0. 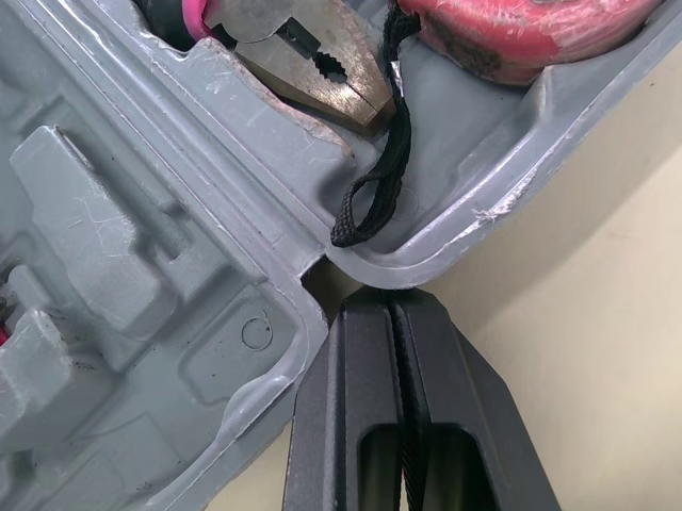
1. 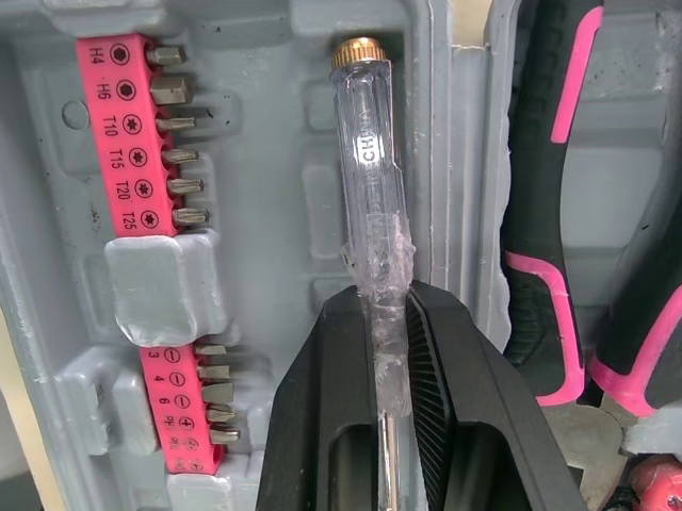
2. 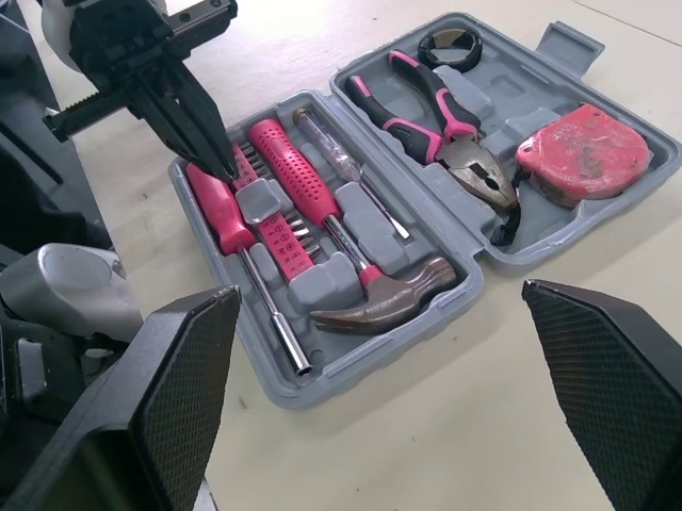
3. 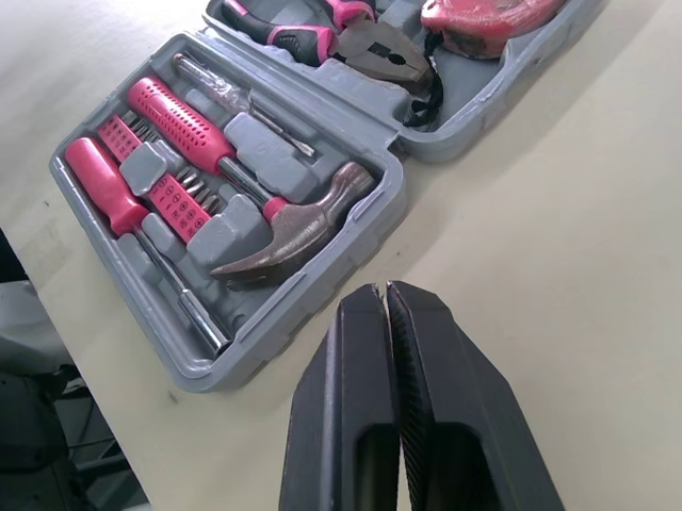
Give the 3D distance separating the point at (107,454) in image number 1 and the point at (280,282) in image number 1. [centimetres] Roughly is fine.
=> 9
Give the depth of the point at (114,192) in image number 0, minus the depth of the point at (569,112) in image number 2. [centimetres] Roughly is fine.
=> -15
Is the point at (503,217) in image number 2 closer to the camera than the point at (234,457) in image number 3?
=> No
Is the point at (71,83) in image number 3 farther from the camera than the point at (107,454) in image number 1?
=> Yes
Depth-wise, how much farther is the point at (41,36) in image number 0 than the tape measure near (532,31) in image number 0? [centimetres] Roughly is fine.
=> 4
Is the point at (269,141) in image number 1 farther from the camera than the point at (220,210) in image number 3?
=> No
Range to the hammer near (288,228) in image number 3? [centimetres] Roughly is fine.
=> 17
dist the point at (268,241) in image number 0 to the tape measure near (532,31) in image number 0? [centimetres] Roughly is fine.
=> 7
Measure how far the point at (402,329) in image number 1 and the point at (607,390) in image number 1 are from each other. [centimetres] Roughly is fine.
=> 6
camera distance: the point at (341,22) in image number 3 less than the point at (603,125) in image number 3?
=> No
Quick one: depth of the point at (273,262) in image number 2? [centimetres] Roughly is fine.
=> 24
